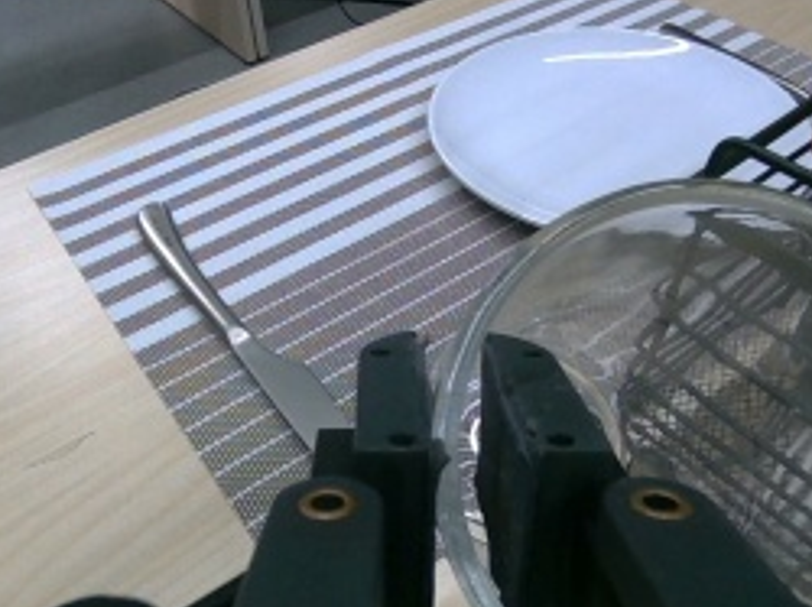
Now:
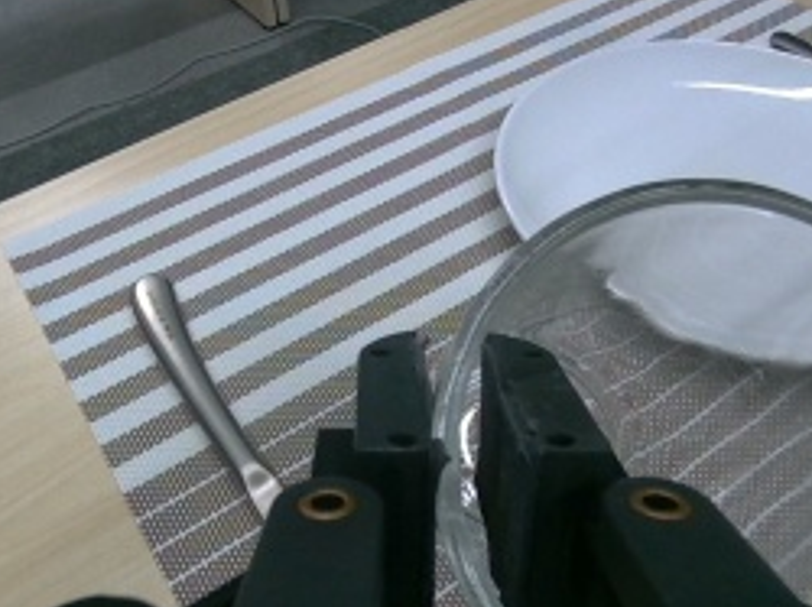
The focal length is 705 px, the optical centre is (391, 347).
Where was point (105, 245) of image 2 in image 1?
[113, 186]
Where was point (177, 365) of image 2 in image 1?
[174, 264]
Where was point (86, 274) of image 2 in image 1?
[98, 207]
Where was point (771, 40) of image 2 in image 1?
[660, 30]
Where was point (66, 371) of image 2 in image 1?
[85, 274]
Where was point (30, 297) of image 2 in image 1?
[53, 224]
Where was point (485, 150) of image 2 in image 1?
[424, 113]
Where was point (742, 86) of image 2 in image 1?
[632, 61]
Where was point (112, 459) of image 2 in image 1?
[123, 331]
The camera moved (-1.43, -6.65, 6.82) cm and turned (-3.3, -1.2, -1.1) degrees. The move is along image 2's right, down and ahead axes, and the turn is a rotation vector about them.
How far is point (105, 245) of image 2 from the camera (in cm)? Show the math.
Same point in image 1: (113, 186)
Lens distortion: small
Corrected for the turn = (113, 186) rotated by (3.3, 1.2, 1.1) degrees = (129, 139)
Parallax in y = 139 - 245 = -106 px
Pixels from centre = 139 - 347 = -208 px
Depth = (focal length * move down - pixels from centre * move ahead) / parallax = (705 * (-6.65) - (-208) * 6.82) / (-106) = (-4688.25 - (-1418.56)) / (-106) = -3269.69 / (-106) = 30.8 cm
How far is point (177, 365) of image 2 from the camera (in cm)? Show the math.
Same point in image 1: (174, 264)
Lens distortion: small
Corrected for the turn = (174, 264) rotated by (3.3, 1.2, 1.1) degrees = (190, 219)
Parallax in y = 219 - 365 = -146 px
Pixels from centre = 219 - 347 = -128 px
Depth = (focal length * move down - pixels from centre * move ahead) / parallax = (705 * (-6.65) - (-128) * 6.82) / (-146) = (-4688.25 - (-872.96)) / (-146) = -3815.29 / (-146) = 26.1 cm
